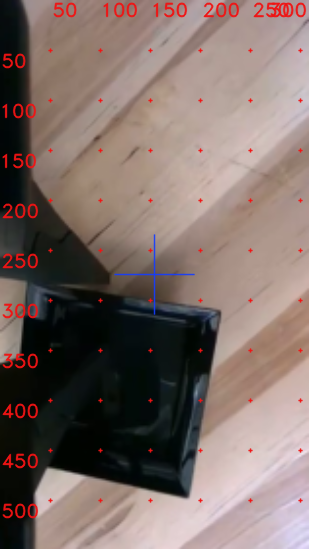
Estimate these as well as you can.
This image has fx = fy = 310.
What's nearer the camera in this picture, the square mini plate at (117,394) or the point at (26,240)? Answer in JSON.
{"result": "point at (26,240)"}
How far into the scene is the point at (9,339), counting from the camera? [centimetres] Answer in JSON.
{"result_cm": 11.7}
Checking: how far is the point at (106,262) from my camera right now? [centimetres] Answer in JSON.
{"result_cm": 11.2}
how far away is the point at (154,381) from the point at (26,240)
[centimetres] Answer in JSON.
{"result_cm": 6.4}
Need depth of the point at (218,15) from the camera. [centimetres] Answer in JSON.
{"result_cm": 10.5}
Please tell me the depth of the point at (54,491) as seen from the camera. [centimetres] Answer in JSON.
{"result_cm": 11.7}
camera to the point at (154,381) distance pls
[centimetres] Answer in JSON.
{"result_cm": 9.8}
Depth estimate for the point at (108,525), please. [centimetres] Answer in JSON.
{"result_cm": 11.5}
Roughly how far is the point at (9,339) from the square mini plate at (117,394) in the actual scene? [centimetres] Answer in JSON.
{"result_cm": 4.9}
